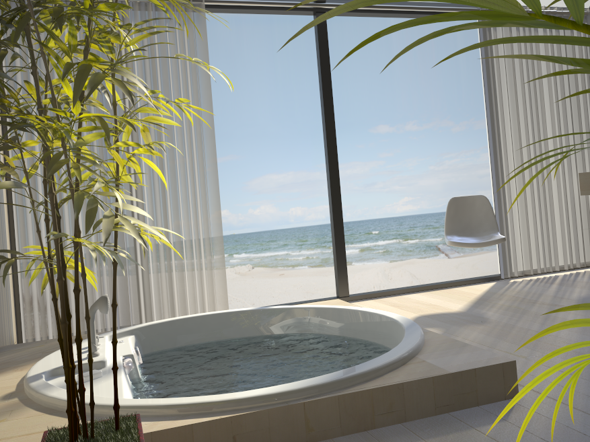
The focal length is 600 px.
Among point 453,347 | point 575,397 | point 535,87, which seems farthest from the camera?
point 535,87

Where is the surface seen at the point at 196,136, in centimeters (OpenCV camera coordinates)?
(-63, -54, 380)

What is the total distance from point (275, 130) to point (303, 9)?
413 inches

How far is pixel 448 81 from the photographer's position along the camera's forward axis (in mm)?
14690

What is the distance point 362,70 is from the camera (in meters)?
14.7

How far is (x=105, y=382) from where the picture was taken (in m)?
2.21

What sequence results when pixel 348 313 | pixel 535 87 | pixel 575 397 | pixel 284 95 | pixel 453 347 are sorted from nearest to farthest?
1. pixel 575 397
2. pixel 453 347
3. pixel 348 313
4. pixel 535 87
5. pixel 284 95

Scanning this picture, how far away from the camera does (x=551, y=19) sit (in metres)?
0.37

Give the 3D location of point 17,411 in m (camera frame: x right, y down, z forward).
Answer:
(-0.89, 0.61, 1.96)

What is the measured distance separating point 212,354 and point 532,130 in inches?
120

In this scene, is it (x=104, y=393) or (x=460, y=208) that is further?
(x=460, y=208)

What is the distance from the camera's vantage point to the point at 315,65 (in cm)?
1461

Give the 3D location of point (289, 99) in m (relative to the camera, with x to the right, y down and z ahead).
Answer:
(-0.13, -3.00, 14.56)

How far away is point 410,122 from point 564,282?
10951 mm

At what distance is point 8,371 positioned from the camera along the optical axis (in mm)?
2519

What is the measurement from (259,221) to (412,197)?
12.7ft

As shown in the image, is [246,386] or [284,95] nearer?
[246,386]

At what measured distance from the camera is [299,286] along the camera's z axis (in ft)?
48.2

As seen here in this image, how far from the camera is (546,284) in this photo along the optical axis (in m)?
4.21

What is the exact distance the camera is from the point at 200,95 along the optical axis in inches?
150

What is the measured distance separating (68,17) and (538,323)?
2687mm

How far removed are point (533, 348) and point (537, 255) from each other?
6.88 feet

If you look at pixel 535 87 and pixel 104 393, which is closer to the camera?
pixel 104 393
